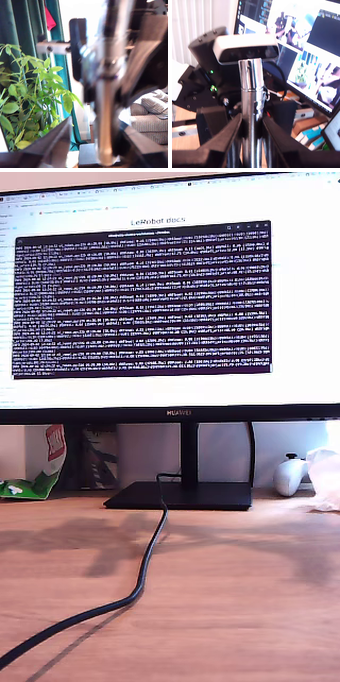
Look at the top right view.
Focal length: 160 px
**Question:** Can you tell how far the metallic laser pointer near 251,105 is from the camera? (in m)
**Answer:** 0.113m.

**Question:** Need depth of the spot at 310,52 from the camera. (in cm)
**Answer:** 59.7cm.

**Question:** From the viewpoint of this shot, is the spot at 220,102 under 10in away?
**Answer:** Yes.

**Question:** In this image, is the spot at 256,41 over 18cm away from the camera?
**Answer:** No.

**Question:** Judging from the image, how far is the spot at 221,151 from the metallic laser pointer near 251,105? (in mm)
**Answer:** 43mm.

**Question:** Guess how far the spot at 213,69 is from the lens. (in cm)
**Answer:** 22.2cm.

